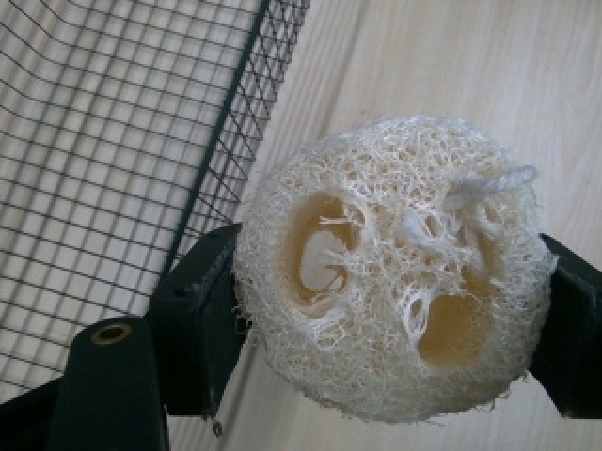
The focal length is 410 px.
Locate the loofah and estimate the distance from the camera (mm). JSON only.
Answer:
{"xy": [394, 269], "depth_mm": 62}

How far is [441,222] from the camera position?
0.062 meters

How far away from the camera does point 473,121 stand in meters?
0.241

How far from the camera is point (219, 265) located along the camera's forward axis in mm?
79

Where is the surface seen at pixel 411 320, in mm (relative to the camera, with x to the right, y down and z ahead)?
(18, 15, 63)

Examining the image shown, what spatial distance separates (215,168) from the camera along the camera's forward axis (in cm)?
24.7

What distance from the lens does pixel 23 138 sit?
10.10 inches

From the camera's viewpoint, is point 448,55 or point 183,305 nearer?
point 183,305

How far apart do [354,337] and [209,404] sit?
0.095 ft

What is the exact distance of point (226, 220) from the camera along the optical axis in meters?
0.241

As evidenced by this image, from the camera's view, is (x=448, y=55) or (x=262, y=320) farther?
(x=448, y=55)

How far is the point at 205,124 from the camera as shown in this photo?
250 millimetres

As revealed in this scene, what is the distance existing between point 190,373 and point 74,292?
0.203 metres

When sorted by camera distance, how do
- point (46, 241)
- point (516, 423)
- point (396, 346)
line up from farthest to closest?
point (46, 241) → point (516, 423) → point (396, 346)

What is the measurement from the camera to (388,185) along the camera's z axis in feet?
0.207

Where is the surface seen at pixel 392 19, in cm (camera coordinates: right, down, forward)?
(5.8, -13.1, 25.4)

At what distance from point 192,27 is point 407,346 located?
0.848 feet

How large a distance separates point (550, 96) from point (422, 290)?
0.242 m
